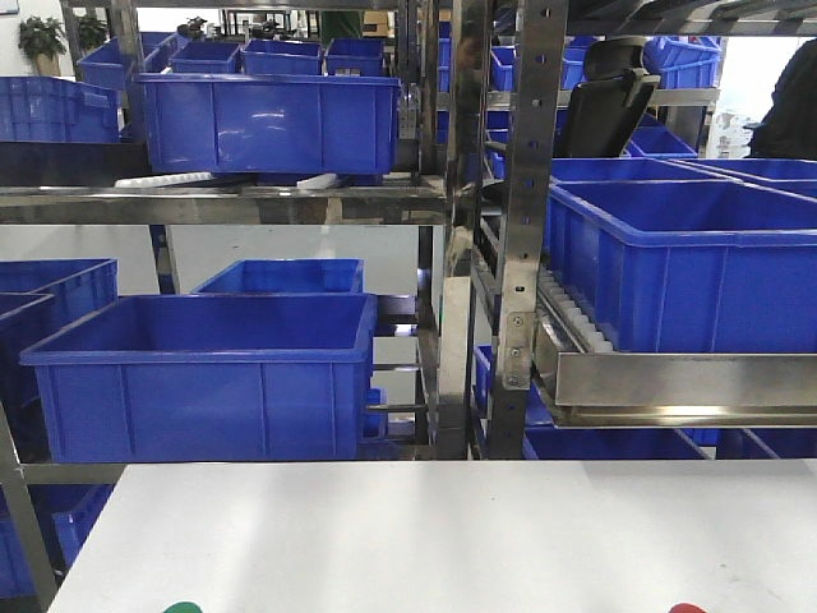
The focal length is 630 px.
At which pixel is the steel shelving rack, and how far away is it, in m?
(573, 387), 0.770 m
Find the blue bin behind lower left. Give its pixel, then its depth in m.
(277, 275), 1.612 m
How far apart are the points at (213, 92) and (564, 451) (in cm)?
101.9
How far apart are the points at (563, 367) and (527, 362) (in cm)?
14.4
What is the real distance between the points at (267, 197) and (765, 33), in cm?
127.4
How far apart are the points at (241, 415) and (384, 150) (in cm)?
55.8
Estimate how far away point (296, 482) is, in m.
0.811
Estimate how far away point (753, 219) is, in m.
1.052
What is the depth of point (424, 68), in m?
1.386
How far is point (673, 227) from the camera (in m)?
1.179
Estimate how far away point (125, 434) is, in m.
0.916
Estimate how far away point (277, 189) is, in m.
0.792
